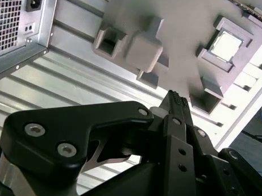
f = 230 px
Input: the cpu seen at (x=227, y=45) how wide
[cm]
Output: 3.5 centimeters
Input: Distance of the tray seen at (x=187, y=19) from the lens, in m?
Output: 0.311 meters
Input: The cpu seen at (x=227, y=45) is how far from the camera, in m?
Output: 0.314 meters
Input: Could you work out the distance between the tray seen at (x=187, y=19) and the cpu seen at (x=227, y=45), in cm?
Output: 6.6 centimeters
